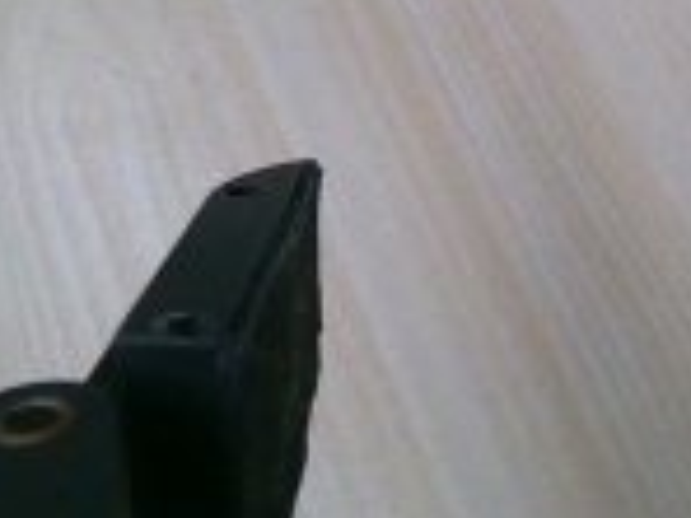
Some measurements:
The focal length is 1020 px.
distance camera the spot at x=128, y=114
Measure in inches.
8.1 inches.
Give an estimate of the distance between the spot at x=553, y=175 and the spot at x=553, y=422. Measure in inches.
1.7 inches.
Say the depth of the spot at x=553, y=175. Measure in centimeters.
18.3 centimeters.
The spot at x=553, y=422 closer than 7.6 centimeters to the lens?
No.
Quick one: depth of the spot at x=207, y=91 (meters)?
0.202 meters.
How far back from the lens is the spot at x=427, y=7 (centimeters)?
19.5 centimeters.
